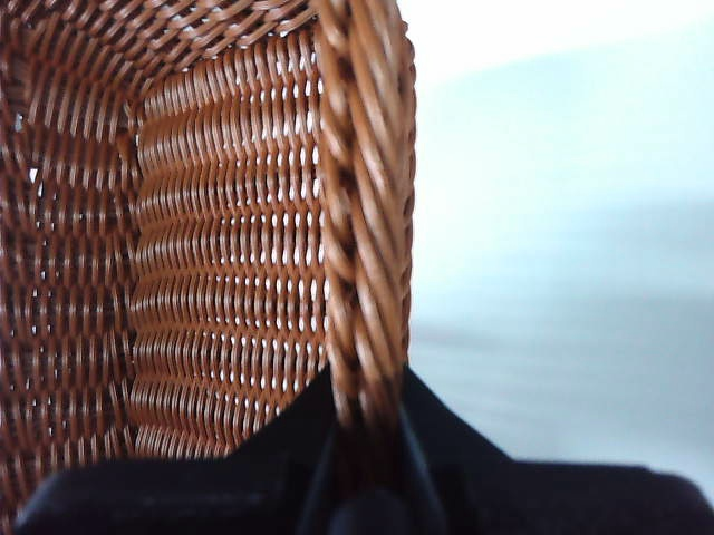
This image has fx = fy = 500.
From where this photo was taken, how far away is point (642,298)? approx. 25.5 centimeters
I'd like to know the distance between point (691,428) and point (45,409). approx. 28.9 centimeters
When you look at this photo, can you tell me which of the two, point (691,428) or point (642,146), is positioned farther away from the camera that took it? point (642,146)
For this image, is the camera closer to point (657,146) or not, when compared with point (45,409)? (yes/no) no
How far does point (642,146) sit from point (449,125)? approx. 12.3 centimeters
